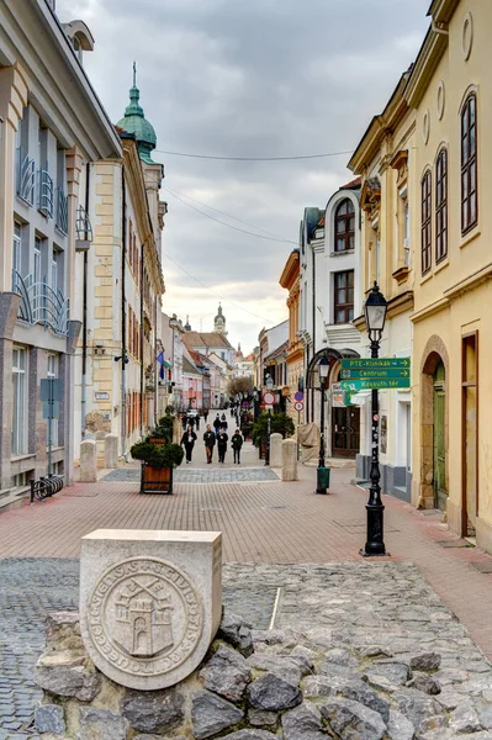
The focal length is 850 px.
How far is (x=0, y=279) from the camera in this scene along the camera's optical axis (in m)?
16.7

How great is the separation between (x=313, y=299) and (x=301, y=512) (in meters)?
22.0

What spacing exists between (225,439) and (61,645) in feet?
96.3

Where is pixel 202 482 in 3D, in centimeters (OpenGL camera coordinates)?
(-129, -336, -2542)

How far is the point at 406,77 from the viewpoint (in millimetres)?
18750

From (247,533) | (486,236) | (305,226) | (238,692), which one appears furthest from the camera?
(305,226)

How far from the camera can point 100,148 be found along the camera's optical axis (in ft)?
80.3

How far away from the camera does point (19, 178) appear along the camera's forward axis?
1811cm

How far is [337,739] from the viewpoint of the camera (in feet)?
16.0

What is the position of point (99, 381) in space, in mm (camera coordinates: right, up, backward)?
(-5387, -430, -31344)

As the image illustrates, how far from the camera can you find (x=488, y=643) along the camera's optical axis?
7445mm

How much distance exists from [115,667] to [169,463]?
53.3 feet

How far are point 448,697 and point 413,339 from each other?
1277cm

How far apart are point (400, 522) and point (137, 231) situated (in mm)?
31520

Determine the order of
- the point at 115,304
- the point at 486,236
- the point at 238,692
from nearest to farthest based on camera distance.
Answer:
the point at 238,692 < the point at 486,236 < the point at 115,304

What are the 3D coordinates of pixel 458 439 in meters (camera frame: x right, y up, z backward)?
(3.40, -1.12, -13.68)

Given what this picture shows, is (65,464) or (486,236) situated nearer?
(486,236)

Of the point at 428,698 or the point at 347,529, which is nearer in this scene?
the point at 428,698

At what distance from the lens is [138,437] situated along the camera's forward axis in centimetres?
4466

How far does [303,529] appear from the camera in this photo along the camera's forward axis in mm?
14891

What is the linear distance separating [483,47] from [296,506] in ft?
34.4

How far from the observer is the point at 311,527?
49.9 feet

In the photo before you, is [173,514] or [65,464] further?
[65,464]
